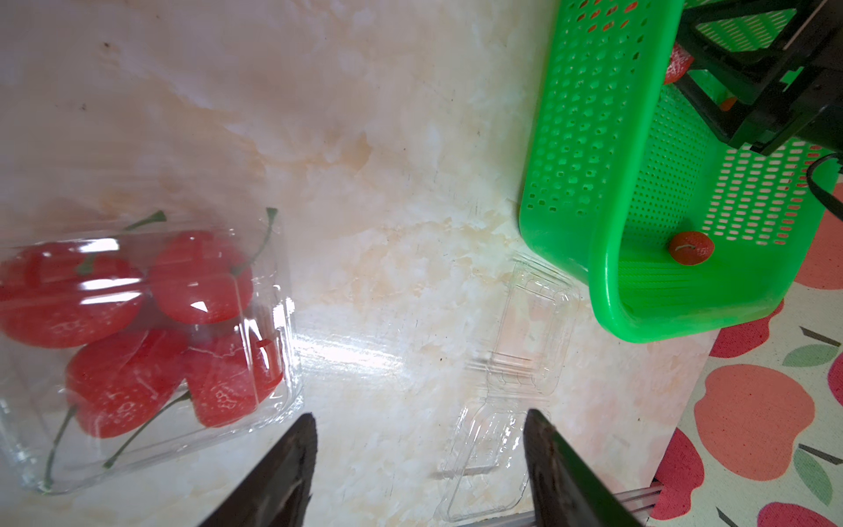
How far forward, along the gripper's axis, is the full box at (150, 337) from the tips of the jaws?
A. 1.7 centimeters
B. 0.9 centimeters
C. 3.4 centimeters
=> C
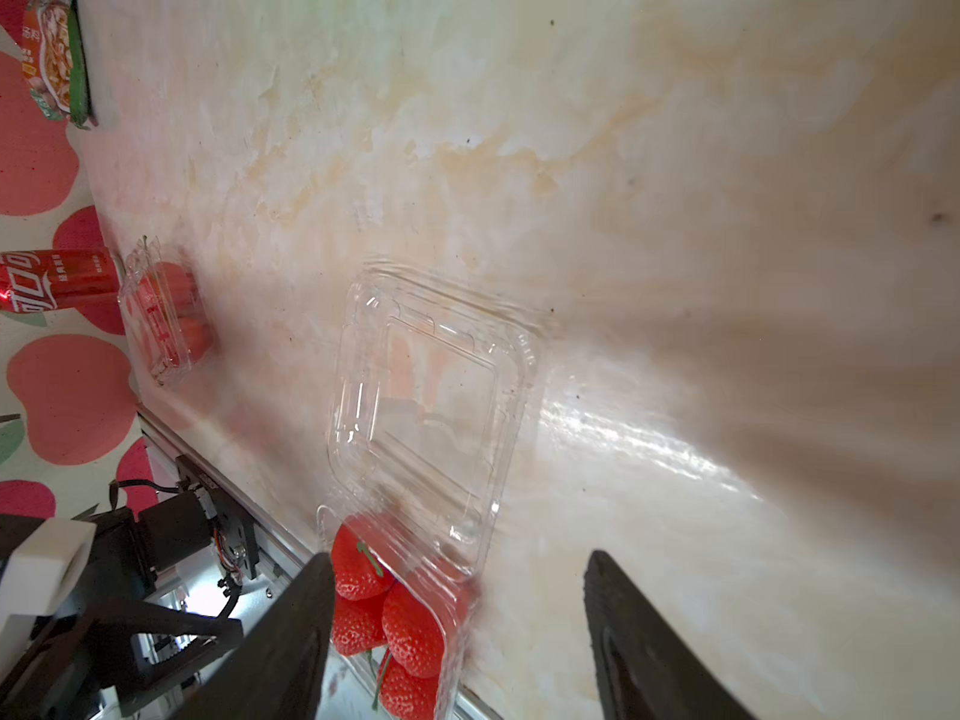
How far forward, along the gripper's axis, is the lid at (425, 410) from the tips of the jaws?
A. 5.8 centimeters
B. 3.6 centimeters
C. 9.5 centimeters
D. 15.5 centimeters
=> C
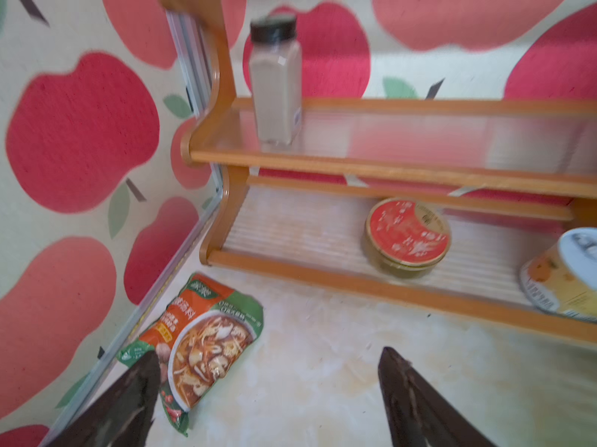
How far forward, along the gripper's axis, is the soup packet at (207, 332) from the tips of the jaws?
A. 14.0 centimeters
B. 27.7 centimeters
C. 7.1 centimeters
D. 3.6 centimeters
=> A
